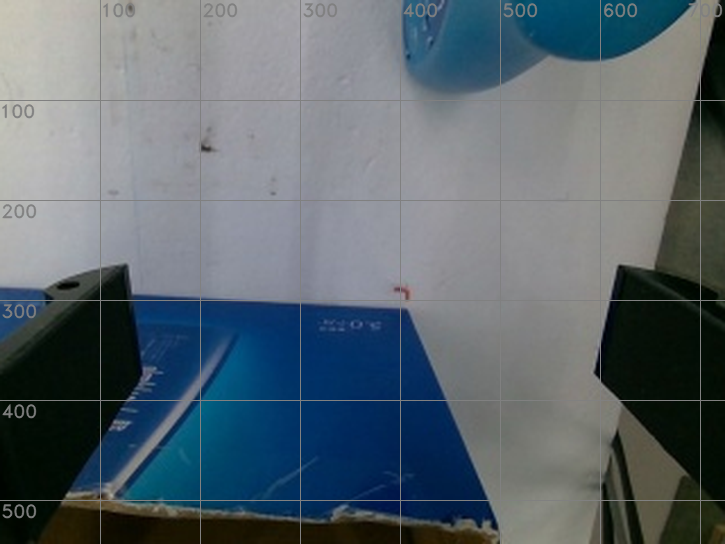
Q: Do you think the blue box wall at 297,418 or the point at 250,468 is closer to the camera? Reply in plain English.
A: From the camera's viewpoint, the closer of the blue box wall at 297,418 and the point at 250,468 is the point at 250,468.
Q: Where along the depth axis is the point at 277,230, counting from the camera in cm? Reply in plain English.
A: Relative to the camera, the point at 277,230 sits at a depth of 26.8 cm.
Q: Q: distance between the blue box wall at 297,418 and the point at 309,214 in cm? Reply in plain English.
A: A straight line from the blue box wall at 297,418 to the point at 309,214 would be 12.8 cm long.
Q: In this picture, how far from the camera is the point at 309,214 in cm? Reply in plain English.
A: The z-distance from the camera to the point at 309,214 is 26.7 cm.
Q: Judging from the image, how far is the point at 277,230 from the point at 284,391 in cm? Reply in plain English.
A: The distance from the point at 277,230 to the point at 284,391 is 10.8 cm.
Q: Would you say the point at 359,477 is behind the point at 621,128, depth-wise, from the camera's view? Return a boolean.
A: false
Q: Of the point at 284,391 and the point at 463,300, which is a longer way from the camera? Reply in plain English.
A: Of the point at 284,391 and the point at 463,300, the one farther from the camera is the point at 463,300.
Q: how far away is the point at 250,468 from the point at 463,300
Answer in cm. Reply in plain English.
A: Between the point at 463,300 and the point at 250,468, the distance is 17.6 cm.
